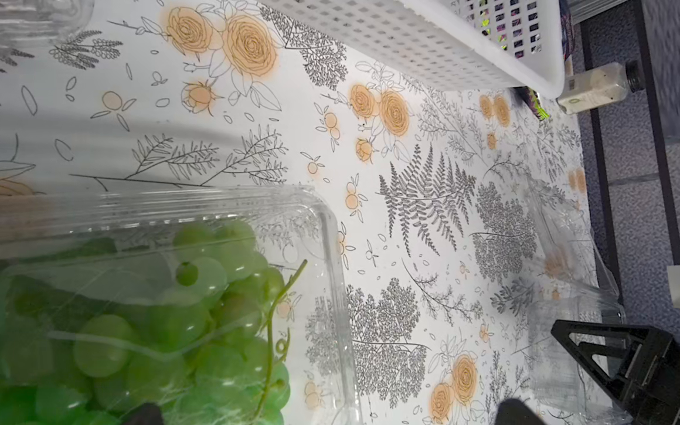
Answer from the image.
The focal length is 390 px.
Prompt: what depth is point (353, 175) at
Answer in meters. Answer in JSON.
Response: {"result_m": 0.31}

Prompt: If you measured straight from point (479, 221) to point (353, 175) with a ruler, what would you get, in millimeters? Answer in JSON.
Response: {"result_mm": 185}

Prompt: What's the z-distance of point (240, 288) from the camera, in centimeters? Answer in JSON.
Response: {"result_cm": 17}

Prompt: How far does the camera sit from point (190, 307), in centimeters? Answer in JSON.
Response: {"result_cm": 15}

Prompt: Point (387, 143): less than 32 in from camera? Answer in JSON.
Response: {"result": true}

